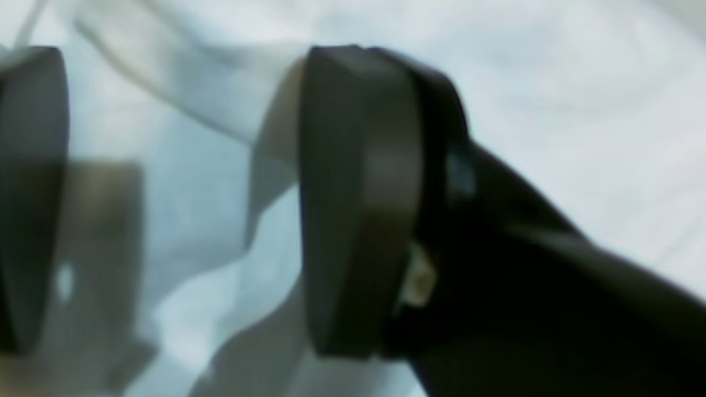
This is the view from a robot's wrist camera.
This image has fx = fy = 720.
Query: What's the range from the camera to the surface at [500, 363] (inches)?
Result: 3.4 inches.
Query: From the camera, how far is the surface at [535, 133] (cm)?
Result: Somewhere near 20.1 centimetres.
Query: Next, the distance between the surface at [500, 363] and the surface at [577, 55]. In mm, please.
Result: 138 millimetres
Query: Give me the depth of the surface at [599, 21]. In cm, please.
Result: 20.5 centimetres, roughly.
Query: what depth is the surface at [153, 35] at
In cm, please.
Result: It's about 13.1 centimetres away.
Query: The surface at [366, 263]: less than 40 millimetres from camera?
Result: No.
